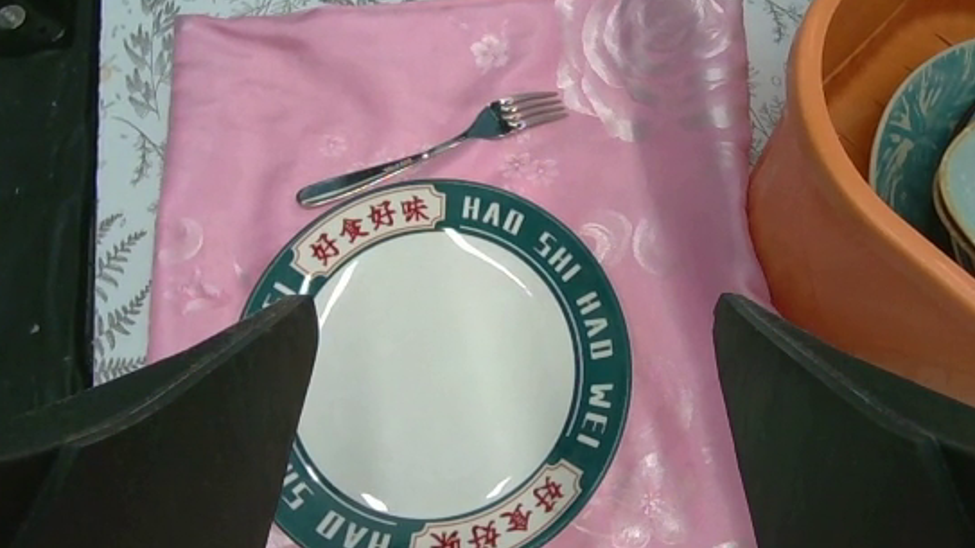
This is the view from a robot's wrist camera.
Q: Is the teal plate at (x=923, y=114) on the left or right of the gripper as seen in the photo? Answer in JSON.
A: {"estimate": "right"}
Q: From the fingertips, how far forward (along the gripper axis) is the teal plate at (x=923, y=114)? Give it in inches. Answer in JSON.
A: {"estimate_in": 7.7}
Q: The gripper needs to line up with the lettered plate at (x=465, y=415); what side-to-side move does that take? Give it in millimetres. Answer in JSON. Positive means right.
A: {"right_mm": -26}
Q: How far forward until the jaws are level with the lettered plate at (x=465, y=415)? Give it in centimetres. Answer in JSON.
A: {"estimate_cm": 7.2}
